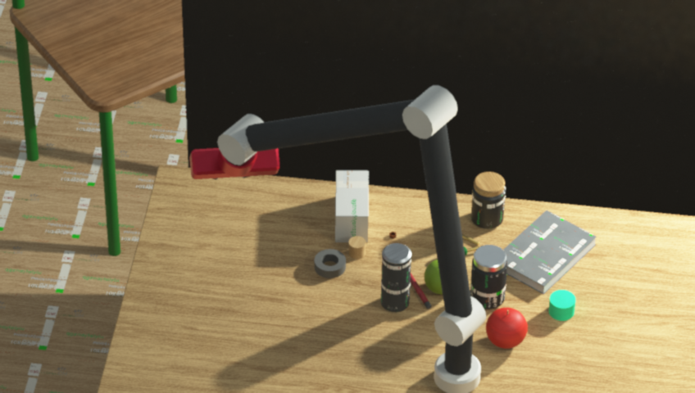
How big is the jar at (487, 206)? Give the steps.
True span ≈ 10.9 cm
Opposite edges: (486, 228), (490, 172)
Span in the image = √((490 − 486)² + (228 − 172)²) = 56 px
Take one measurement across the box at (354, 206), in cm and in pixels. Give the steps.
True span ≈ 6.0 cm
Opposite edges: (336, 206), (368, 206)
Span in the image = 368 − 336 = 32 px
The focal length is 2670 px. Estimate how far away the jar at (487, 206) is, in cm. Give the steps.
Depth = focal length × true span / span in the image = 2670 × 10.9 / 56 = 519.7 cm
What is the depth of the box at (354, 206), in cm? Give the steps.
Depth = focal length × true span / span in the image = 2670 × 6.0 / 32 = 500.6 cm
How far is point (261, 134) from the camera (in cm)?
459.4
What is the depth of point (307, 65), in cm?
541.4
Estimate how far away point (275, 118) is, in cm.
552.2
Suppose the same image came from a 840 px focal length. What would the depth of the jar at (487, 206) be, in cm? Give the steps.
Depth = focal length × true span / span in the image = 840 × 10.9 / 56 = 163.5 cm
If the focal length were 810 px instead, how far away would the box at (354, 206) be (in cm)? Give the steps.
Depth = focal length × true span / span in the image = 810 × 6.0 / 32 = 151.9 cm
